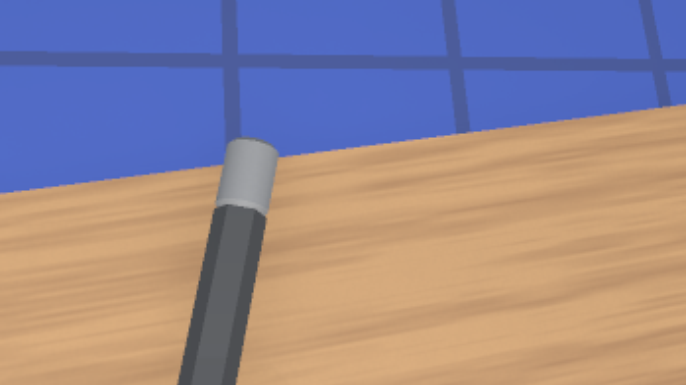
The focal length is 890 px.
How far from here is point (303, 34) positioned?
0.181 m

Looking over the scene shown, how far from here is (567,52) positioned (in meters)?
0.188

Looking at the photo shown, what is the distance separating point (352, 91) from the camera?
0.584 ft

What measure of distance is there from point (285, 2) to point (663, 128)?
82mm

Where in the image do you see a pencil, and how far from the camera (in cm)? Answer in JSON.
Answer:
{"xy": [213, 346], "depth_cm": 14.8}

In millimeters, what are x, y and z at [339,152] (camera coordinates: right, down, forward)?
(-1, -8, 171)

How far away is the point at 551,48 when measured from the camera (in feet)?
0.617

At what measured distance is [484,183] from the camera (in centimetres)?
17.3

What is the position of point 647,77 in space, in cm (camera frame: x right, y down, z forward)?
(6.6, -2.5, 18.9)

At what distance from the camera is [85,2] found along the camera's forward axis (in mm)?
176

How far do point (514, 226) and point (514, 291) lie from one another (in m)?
0.013

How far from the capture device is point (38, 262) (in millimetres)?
157

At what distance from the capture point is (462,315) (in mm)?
165
